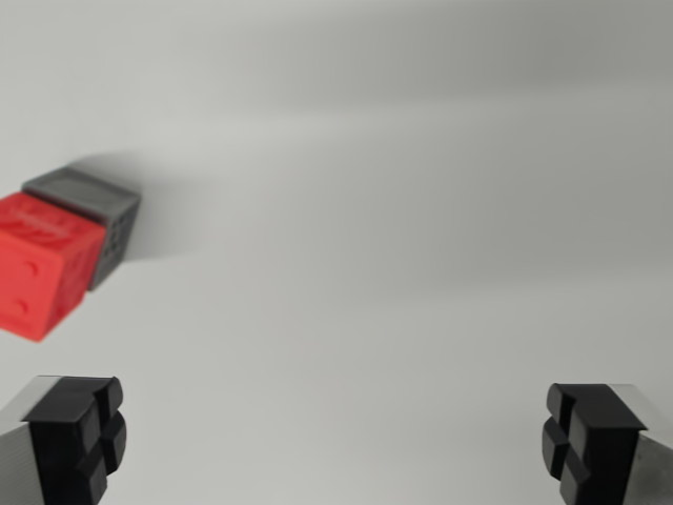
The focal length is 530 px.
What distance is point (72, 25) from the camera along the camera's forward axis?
1.103ft

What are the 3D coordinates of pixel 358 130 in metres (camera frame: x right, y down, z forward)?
(0.009, -0.083, 0.359)

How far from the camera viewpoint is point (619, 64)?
1.138 ft

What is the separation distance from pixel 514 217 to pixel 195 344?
256 millimetres

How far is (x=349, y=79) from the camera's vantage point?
34.8 cm

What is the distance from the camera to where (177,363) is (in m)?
0.41

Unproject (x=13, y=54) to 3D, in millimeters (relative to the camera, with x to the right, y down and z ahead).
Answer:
(-212, -127, 341)

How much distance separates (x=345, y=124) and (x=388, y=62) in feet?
0.16

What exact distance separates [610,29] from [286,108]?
213 mm

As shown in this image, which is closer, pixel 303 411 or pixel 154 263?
pixel 154 263

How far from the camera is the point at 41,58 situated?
342mm

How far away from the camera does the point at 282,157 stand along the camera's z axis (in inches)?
14.33

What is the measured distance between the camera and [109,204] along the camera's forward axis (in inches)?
13.41

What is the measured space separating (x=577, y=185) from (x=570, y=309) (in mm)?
95

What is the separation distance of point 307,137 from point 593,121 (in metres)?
0.19

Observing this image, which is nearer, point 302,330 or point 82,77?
point 82,77

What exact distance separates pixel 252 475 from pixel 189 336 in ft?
0.45

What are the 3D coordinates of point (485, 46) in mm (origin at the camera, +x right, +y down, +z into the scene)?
(89, -133, 343)

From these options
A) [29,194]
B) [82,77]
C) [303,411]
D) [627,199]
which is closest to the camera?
[29,194]

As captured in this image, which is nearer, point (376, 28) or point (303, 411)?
point (376, 28)

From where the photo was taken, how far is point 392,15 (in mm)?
336

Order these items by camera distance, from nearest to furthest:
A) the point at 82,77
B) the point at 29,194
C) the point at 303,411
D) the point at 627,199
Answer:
the point at 29,194, the point at 82,77, the point at 627,199, the point at 303,411

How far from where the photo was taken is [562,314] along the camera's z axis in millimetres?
405
